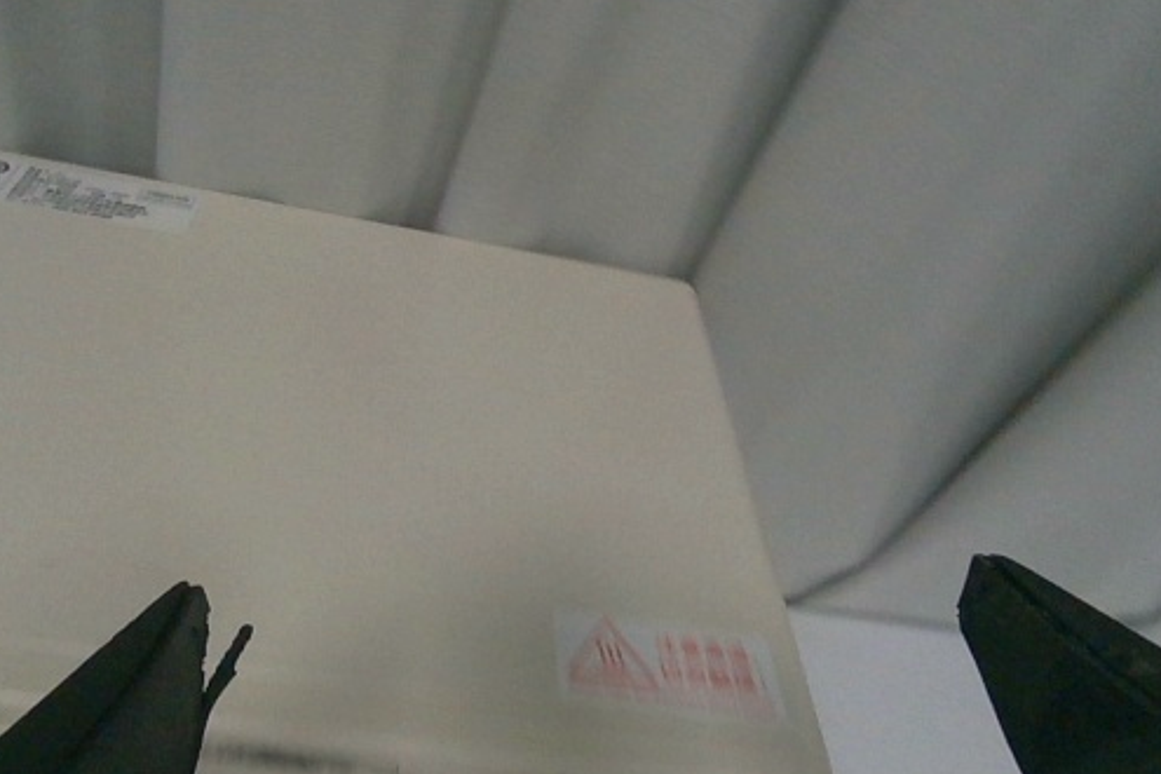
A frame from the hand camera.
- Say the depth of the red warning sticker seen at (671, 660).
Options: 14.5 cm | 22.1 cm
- 22.1 cm
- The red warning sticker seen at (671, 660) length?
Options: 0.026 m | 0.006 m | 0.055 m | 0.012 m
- 0.055 m
